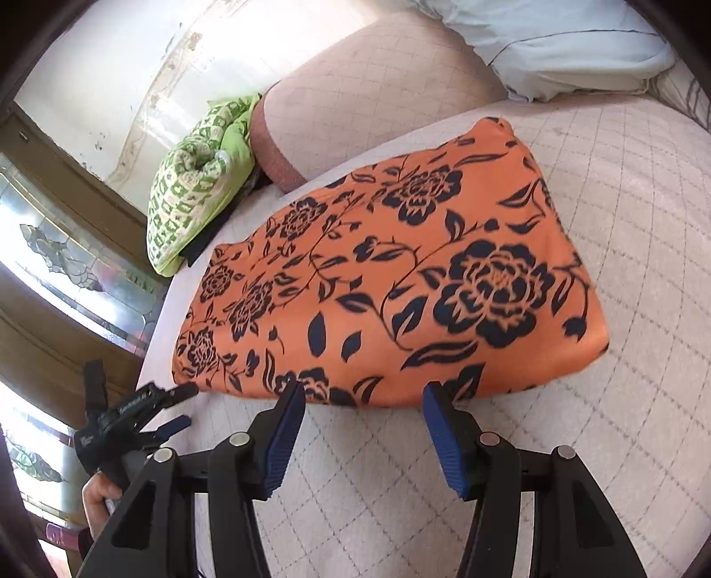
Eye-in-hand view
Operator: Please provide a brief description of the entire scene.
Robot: The scene is an indoor area, viewed at a tilt, in which a pale quilted surface holds an orange floral cushion and several other cushions or pillows. Decorative glass panels in a brown frame and a worn, pale wall are visible on the left. Two black gripper jaws with blue inner pads extend from the bottom of the view, and part of a hand appears at the lower left.
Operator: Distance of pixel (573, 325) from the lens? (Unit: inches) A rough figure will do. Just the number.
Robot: 4
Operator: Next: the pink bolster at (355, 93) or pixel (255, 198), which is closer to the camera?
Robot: pink bolster at (355, 93)
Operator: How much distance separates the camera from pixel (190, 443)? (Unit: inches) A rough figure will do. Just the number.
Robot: 11
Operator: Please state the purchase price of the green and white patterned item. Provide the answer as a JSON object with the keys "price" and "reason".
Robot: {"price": null, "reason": "The purchase price cannot be determined from the photograph."}
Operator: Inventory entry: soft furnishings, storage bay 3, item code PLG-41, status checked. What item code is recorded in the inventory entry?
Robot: The recorded item code is PLG-41.
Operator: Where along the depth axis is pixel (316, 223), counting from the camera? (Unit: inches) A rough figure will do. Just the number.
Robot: 12
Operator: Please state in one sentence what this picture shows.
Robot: The picture shows an orange cushion with a black floral pattern lying on a pale pink quilted surface, with the dark jaws of a gripper in the foreground.
